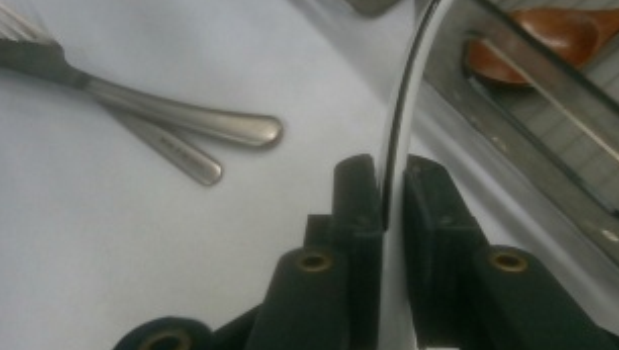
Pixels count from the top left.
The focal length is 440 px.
Check which of point 270,37 and point 7,15 is farther from the camera.
=> point 7,15
Could you tell me how far apart the reddish-brown wooden spoon at pixel 609,23 and point 247,102 really are? No need to be exact. Spell it out.
=> eighteen centimetres
Judging from the image, how far is point 51,294 from point 286,21? No need to be exact. Spell it out.
=> eighteen centimetres
What distance separates point 57,112 from point 557,96? No need to be exact. Spell it out.
=> twenty-five centimetres
